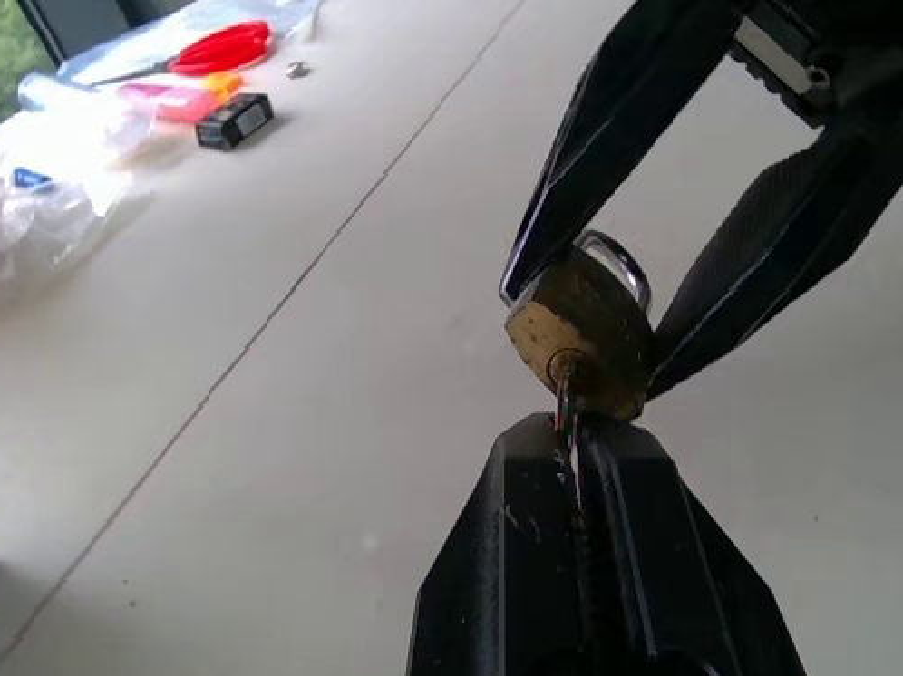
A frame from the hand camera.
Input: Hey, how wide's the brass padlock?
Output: 23 millimetres
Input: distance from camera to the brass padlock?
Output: 98 millimetres
